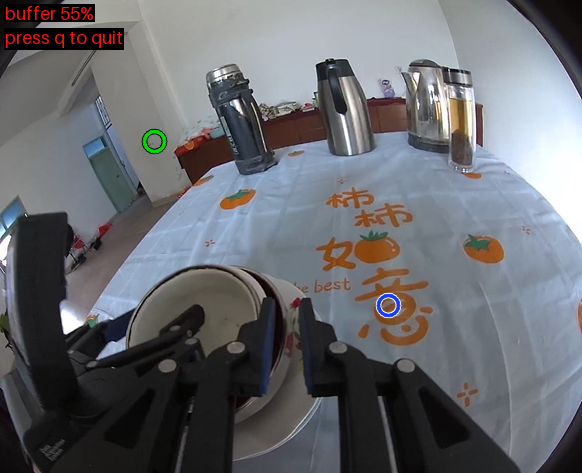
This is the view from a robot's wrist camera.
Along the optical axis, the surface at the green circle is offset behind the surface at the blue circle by 260 cm.
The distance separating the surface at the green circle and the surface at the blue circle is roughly 381 cm.
